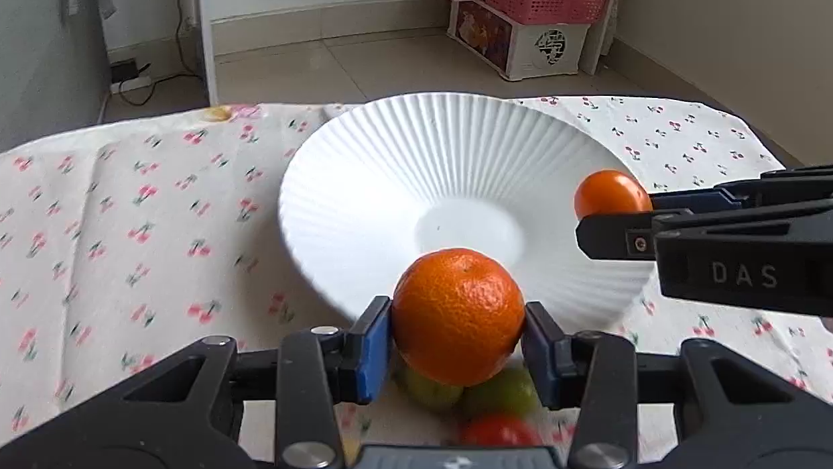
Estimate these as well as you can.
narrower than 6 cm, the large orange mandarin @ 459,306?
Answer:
Yes.
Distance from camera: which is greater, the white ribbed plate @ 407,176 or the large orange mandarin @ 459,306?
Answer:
white ribbed plate
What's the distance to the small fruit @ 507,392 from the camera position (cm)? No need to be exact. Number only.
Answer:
20
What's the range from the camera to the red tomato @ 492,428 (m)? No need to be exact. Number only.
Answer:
0.18
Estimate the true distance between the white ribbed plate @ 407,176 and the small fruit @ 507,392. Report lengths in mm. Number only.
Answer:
156
